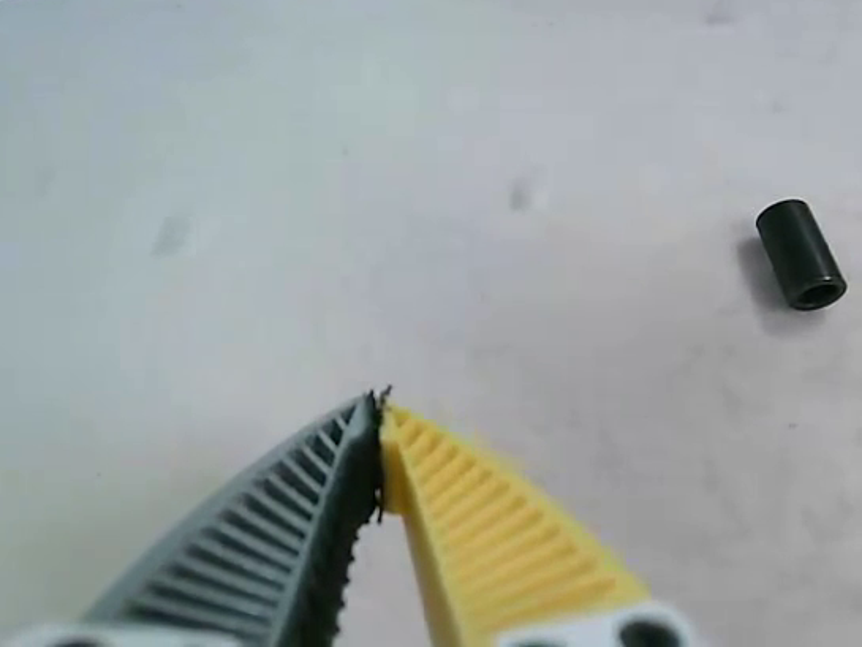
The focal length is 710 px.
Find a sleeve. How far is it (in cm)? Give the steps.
Location: (802, 257)
Endpoints: (774, 205), (823, 308)
Size in pixels = sqrt((823 - 774)**2 + (308 - 205)**2) = 114 px
Real size ~ 3.7 cm
Distance = focal length * real size / size in pixels = 710 * 3.7 / 114 = 23.0 cm
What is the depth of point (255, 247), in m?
0.29
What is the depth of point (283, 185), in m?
0.31
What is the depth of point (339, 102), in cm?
33.2
